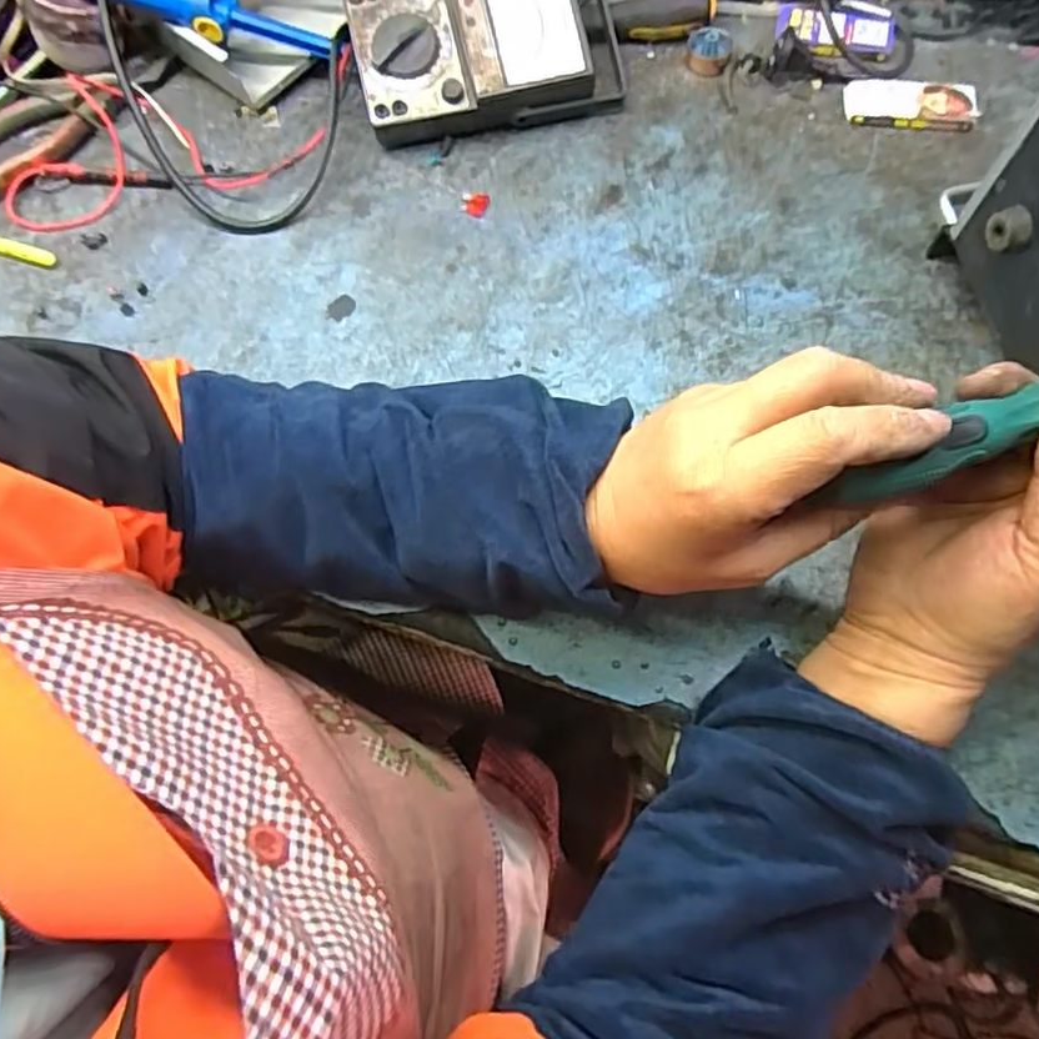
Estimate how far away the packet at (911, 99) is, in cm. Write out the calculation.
Edge pixels: (842, 99), (977, 99)
Physical span ~ 10.1 cm
Span in pixels = 977 - 842 = 135 px
Focal length ~ 760 px
Distance from the camera = focal length * physical span / span in pixels = 760 * 10.1 / 135 = 56.9 cm
